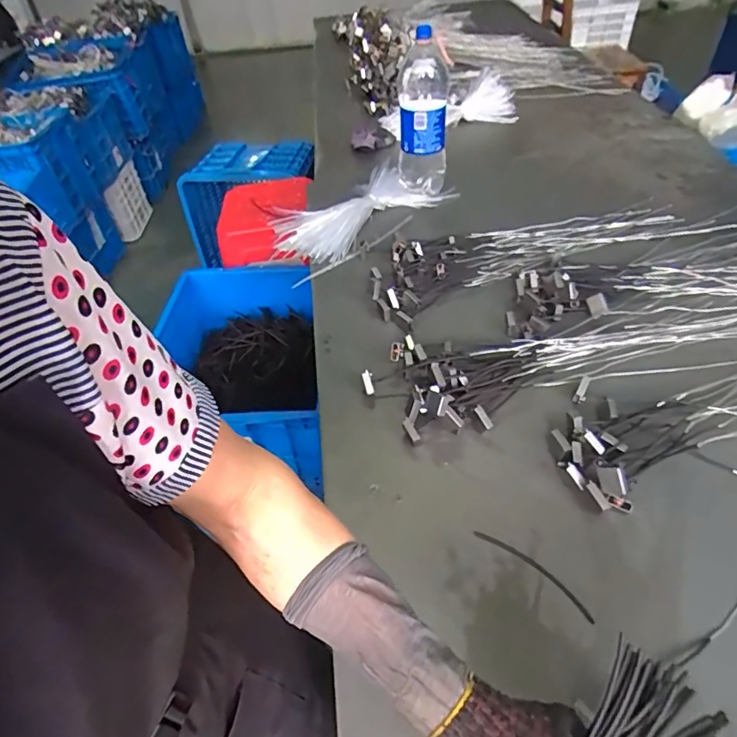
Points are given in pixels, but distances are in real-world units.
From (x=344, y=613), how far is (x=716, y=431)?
548 mm

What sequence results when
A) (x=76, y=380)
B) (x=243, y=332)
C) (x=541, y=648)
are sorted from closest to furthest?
(x=76, y=380) → (x=541, y=648) → (x=243, y=332)

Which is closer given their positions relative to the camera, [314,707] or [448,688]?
[448,688]

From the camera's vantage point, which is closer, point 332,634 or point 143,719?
point 143,719

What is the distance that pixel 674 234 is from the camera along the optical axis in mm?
973

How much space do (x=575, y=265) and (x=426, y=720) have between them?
2.621ft

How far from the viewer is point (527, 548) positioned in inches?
22.82

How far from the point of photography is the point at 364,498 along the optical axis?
643mm

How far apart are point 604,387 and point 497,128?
3.390 ft

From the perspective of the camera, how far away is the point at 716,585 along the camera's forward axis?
53.0cm

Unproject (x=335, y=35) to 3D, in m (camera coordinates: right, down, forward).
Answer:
(-0.147, -1.470, 2.235)

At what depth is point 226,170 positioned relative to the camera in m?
1.749

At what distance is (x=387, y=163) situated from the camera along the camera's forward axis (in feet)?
3.932

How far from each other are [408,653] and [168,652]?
167mm

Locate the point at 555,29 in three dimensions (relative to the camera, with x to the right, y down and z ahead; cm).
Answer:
(85.6, -155.0, 231.3)

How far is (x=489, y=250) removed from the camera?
39.02 inches

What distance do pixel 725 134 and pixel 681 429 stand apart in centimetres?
102.1

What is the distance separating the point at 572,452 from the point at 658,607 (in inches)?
7.27

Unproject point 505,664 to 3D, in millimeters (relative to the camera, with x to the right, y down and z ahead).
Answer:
(137, 295, 504)

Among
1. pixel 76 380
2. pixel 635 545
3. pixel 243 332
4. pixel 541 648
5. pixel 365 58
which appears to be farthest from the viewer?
pixel 365 58

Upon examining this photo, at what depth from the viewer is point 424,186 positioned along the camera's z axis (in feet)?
3.828

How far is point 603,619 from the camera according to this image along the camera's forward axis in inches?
20.36
